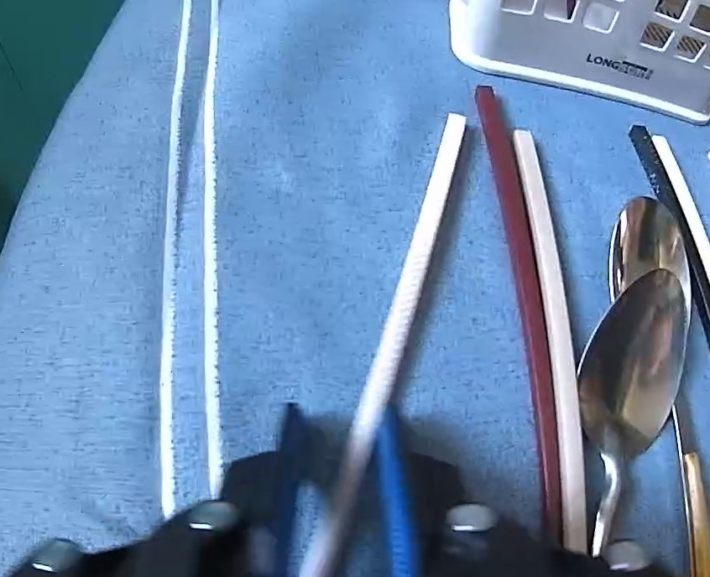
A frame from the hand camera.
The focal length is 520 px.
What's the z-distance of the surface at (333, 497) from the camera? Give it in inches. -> Maybe 4.8 in.
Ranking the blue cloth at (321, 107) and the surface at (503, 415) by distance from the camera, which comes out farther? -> The blue cloth at (321, 107) is farther.
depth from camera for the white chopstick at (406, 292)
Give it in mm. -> Roughly 149 mm from the viewpoint.
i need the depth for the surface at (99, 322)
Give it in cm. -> The surface at (99, 322) sits about 13.9 cm away.
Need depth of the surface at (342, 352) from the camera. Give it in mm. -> Its depth is about 140 mm.
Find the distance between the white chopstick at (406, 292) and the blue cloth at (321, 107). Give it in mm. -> 82 mm or so.
